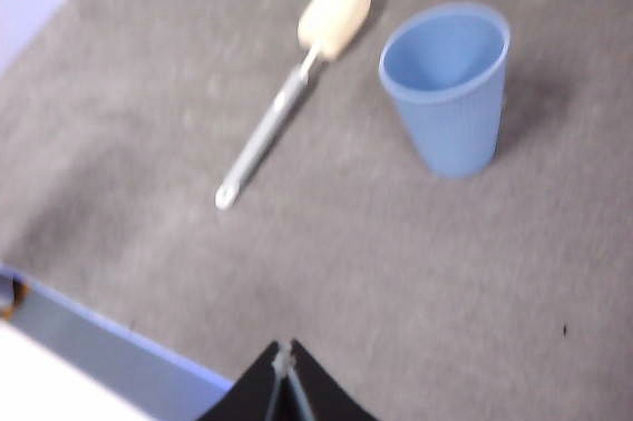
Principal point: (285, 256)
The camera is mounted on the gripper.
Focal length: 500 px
(1) Give the cup's location relative to the fingertip point as (x, y, z) in cm; axes follow the camera with x right, y down, z forward.
Solution: [11.9, -16.9, 25.1]
(2) Suppose the fingertips of the gripper sit at the origin. Along the camera axes, x right, y down, z forward, where is the grey handle, in cm?
Solution: [0.3, -18.5, 36.7]
